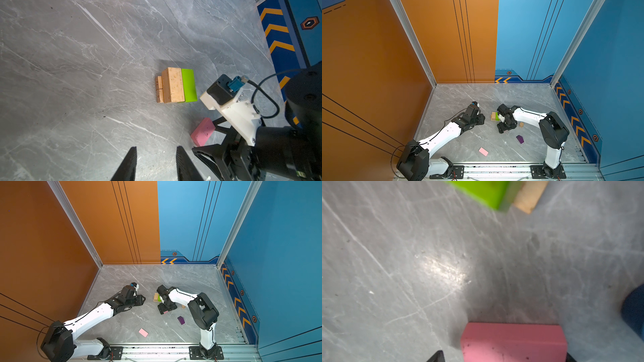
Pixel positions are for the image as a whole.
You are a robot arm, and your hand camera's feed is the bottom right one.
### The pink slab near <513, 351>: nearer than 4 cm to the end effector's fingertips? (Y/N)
Y.

